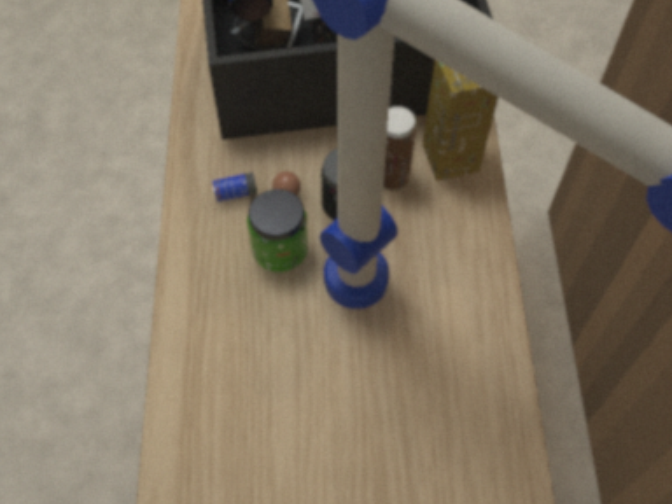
**What distance is the can at (399,147) from the camera at? In inches, please. Answer in a sentence.**
I'd estimate 46.5 in.

**Find the depth of the battery at (235,186). In inches, please. Tell me briefly.**
48.8 in, roughly.

**At what distance from the camera does the spot at (294,23) appear? In inches, please. Tell me briefly.**
About 54.4 in from the camera.

**What's the as-the-crow-flies distance from the spot at (443,34) to the block at (273,23)? In inches, please. Tell me briefly.**
roughly 26.3 in

**Depth reading at the spot at (240,121)? In inches, please. Answer in a sentence.**
The spot at (240,121) sits about 50.7 in away.

**For the log: distance between the can at (399,147) and the spot at (562,2)? In inches, please. Tell me briefly.**
About 64.5 in, straight-line.

**What's the distance from my viewpoint to the spot at (562,2)? In inches, please. Tell me briefly.**
Estimated at 102.1 in.

**What distance separates the spot at (349,291) from the camera? In inches, please. Answer in a sentence.**
That's 45.4 in.

